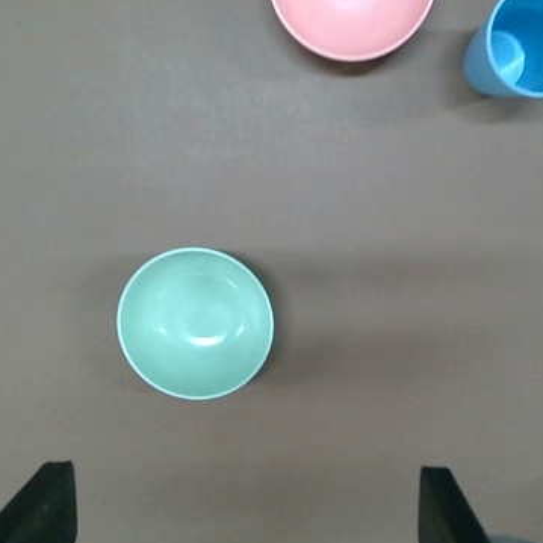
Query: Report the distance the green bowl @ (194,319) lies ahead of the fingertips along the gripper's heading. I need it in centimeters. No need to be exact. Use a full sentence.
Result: In the gripper's forward direction, the gap from the tips to the green bowl @ (194,319) measures 38 cm.
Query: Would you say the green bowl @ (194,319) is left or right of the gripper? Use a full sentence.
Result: For alignment with the green bowl @ (194,319), the direction of travel is left.
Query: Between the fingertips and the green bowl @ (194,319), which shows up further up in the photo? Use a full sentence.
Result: In the photo, the green bowl @ (194,319) appears further up.
